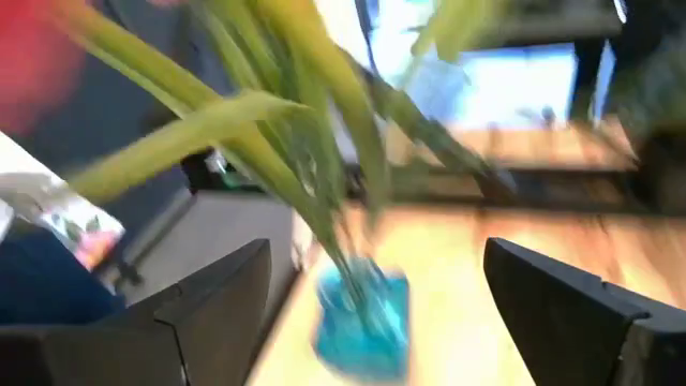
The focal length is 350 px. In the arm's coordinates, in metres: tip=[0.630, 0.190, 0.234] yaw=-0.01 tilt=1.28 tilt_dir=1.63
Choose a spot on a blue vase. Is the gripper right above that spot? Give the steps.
Blue vase: pixel (364, 314)
Going straight down, the gripper lands: below the picture
Offset right in the picture ≈ -0.031 m
Offset up in the picture ≈ 0.061 m
Picture right, in the arm's axes = (cos(yaw), sin(yaw)) = (cos(-0.01), sin(-0.01)) = (1.000, -0.010)
Picture up, in the arm's axes = (-sin(yaw), cos(yaw)) = (0.010, 1.000)
Move = offset right × picture right + offset up × picture up = -0.031 × (1.000, -0.010) + 0.061 × (0.010, 1.000) = (-0.030, 0.061) m
New position = tip + move = (0.630, 0.190) + (-0.030, 0.061) = (0.600, 0.251) m
Length of the move = √((-0.030)² + 0.061²) = 0.068 m
Lined up (within 0.02 m)? 0.068 ≥ 0.02, so no
